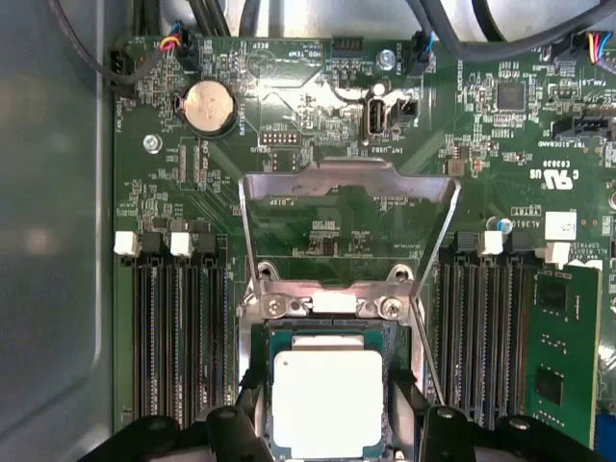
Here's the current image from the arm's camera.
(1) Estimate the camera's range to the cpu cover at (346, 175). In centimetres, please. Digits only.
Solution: 15.6
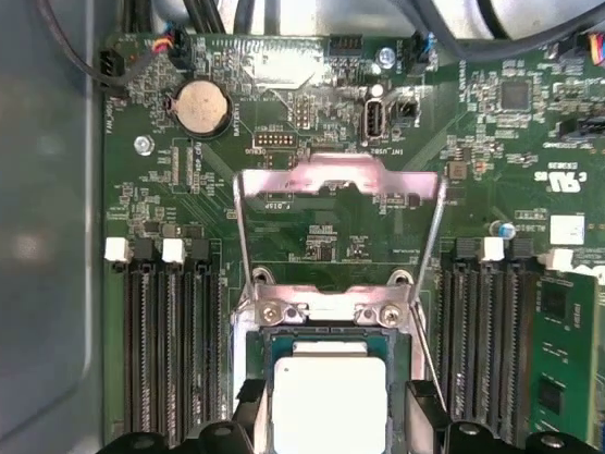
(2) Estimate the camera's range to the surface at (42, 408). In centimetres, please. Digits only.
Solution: 14.0
